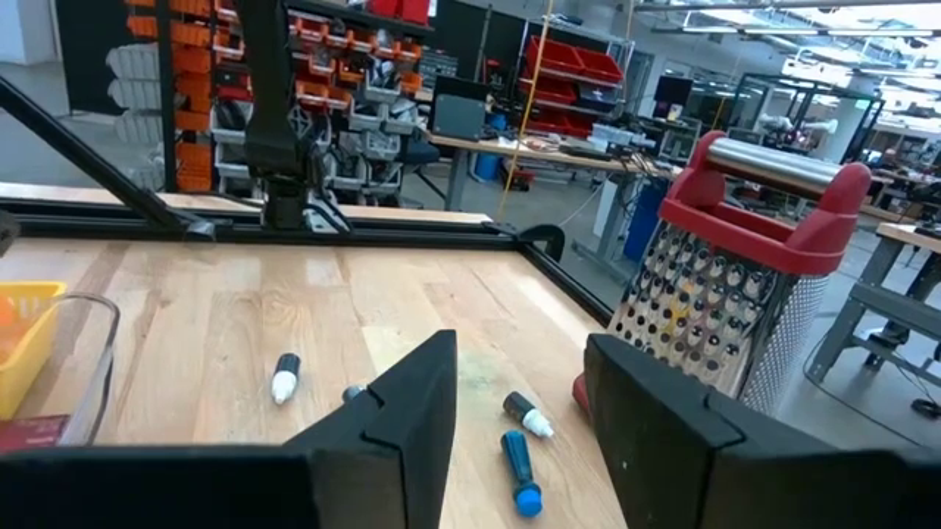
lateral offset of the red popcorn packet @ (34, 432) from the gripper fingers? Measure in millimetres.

253 mm left, roughly.

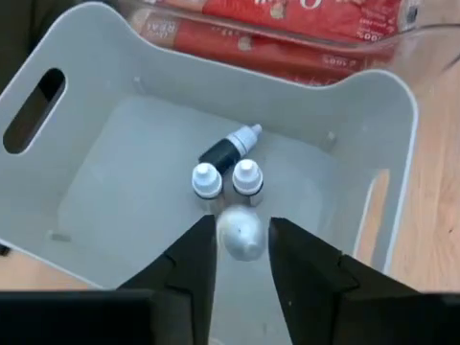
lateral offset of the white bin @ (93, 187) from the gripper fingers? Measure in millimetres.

95 mm left, roughly.

